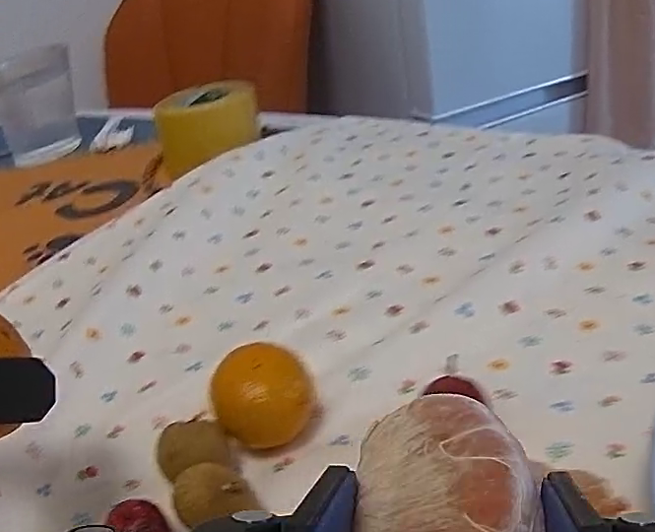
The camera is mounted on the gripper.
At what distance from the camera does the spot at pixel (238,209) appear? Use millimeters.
465
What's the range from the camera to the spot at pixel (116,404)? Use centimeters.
31.2
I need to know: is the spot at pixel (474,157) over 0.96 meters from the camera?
No.
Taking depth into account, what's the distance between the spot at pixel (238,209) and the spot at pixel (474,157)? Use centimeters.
16.3
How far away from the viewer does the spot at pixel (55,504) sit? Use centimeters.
26.1
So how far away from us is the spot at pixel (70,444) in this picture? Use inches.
11.5
